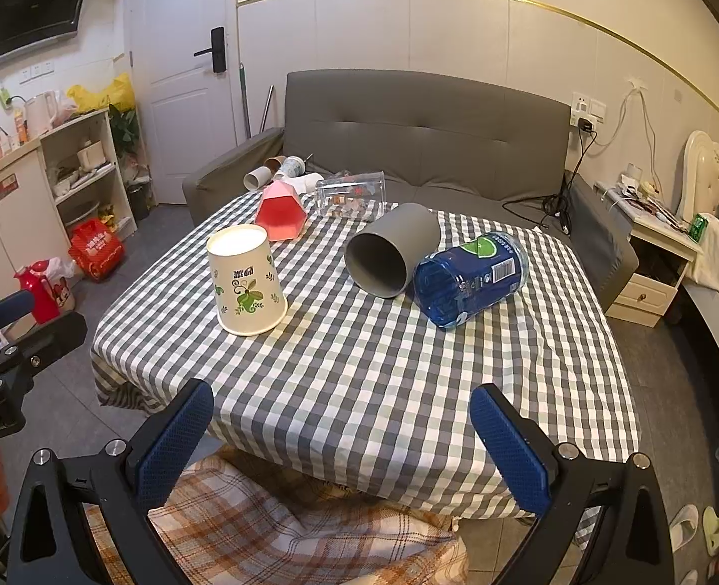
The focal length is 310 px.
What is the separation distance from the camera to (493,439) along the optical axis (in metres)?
0.086

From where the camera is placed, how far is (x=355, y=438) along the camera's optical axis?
7.69 inches

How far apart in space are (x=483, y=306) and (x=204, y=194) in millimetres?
919

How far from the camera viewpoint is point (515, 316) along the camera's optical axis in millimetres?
291

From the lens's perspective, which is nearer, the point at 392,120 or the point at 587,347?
the point at 587,347

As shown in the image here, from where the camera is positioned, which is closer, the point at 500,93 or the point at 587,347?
the point at 587,347

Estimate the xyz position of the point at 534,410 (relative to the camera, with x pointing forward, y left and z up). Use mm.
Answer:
(209, -143, -94)

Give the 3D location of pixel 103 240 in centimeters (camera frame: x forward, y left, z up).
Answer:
(111.5, 124.9, 26.1)

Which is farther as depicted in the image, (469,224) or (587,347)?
(469,224)

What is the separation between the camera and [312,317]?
28.7cm

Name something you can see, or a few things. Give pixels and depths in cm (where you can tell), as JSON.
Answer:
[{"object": "plaid cloth", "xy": [292, 533], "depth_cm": 23.5}, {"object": "checked tablecloth", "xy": [369, 357], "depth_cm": 25.2}, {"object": "grey cup", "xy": [390, 250]}, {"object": "clear cup", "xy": [351, 194]}, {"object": "blue plastic cup", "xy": [470, 277], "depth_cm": 24.4}, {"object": "nightstand", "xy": [653, 257]}]

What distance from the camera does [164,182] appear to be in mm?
1645

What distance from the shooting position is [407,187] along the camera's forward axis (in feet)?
3.582

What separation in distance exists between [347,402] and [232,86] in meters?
1.577

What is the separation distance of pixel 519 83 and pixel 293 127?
951 millimetres

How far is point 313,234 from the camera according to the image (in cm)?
40.8

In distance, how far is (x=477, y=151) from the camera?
1003 mm

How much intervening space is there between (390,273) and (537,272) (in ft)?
0.664
